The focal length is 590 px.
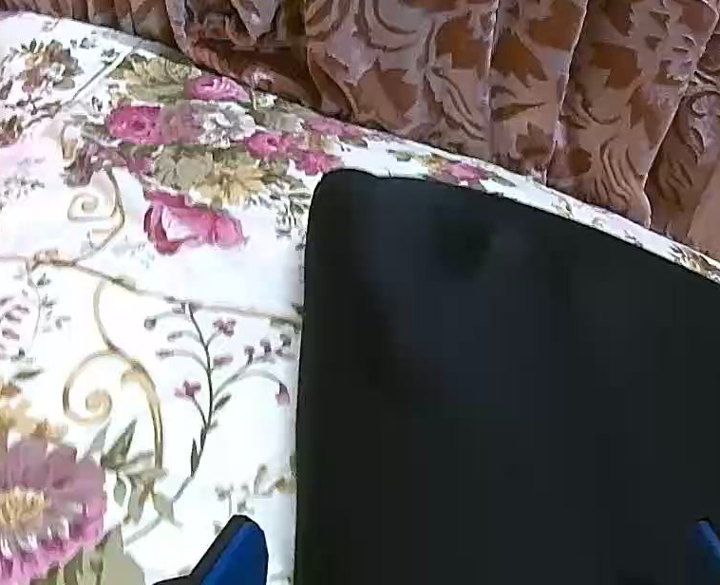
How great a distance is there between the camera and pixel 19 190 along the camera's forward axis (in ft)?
0.921

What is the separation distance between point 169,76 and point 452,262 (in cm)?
33.9

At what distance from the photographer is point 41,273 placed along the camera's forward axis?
9.26 inches

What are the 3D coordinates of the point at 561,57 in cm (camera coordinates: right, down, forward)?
(15.5, -19.7, 43.0)

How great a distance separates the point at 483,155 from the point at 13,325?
1.410 feet

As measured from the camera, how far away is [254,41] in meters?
0.454

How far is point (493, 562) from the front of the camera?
0.132m

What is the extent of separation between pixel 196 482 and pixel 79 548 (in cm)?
4.5

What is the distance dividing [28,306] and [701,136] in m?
0.546

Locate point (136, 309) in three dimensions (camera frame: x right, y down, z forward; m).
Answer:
(-0.094, 0.005, 0.231)

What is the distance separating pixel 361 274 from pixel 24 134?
277mm

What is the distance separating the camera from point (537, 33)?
1.403 feet

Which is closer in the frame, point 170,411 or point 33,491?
point 33,491

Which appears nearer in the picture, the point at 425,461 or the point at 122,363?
the point at 425,461

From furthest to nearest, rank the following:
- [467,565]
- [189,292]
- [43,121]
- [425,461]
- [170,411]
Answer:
[43,121]
[189,292]
[170,411]
[425,461]
[467,565]

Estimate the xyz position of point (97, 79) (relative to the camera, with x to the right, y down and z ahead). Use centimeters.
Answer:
(-20.9, -16.8, 40.2)

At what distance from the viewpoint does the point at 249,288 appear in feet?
0.845

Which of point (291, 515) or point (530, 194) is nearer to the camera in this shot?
point (291, 515)

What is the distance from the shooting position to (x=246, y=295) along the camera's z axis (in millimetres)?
252

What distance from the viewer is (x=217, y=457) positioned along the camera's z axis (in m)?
0.184

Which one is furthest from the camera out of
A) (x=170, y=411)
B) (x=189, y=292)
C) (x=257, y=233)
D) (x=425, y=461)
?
(x=257, y=233)

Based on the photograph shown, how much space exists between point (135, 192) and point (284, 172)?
98 millimetres

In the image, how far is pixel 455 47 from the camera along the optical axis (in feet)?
1.469
